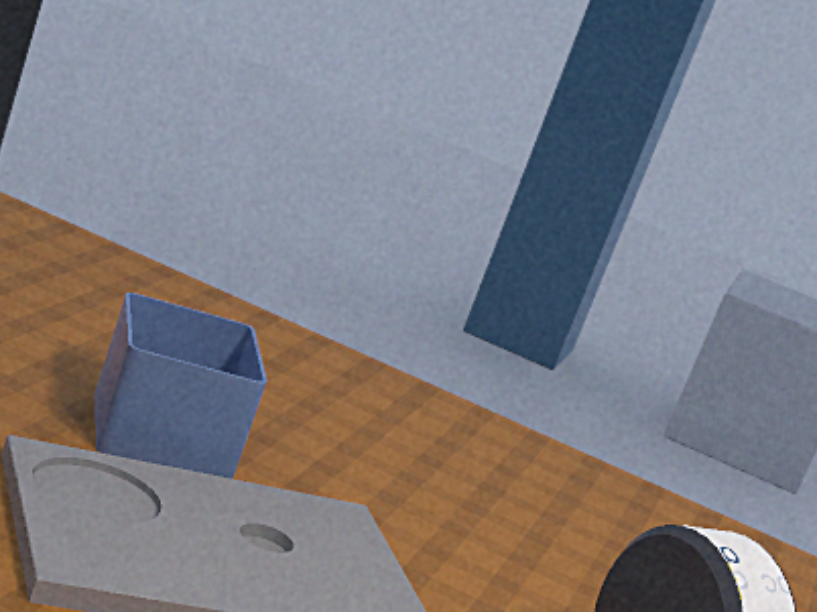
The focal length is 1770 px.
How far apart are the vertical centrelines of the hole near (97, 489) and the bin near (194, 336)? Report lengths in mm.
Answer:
98
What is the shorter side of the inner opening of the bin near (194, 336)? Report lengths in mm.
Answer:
58
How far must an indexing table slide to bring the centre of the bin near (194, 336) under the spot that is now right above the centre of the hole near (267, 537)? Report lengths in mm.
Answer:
104
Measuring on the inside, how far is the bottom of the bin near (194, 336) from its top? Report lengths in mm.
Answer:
48
